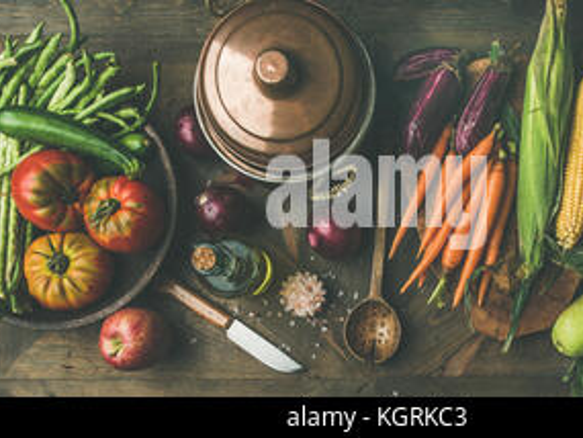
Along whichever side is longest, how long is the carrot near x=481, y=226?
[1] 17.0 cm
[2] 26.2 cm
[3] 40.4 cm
1
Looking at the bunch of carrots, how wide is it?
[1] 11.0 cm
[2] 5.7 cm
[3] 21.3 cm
1
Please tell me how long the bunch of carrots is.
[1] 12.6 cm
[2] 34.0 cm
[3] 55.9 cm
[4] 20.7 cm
4
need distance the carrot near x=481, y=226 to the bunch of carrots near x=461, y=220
2.3 cm
